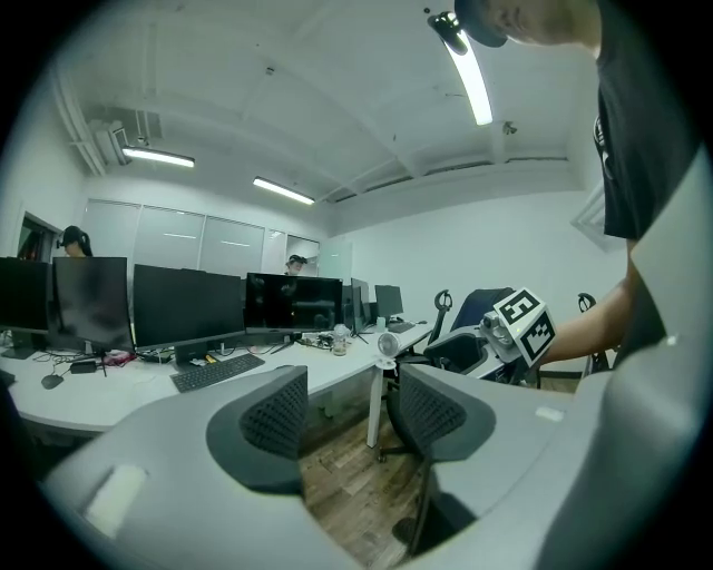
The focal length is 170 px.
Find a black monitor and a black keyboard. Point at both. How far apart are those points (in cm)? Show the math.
Black monitor: at (281, 303), depth ≈ 96.7 cm
Black keyboard: at (234, 365), depth ≈ 62.3 cm
Difference in the image plane ≈ 27.4 cm
Depth difference = 96.7 - 62.3 = 34.4 cm
Distance = sqrt(difference in the image plane^2 + depth difference^2) = sqrt(27.4^2 + 34.4^2) = 44.0 cm
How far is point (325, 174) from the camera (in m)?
3.094
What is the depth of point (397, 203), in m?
3.375
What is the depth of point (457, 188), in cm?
265.1
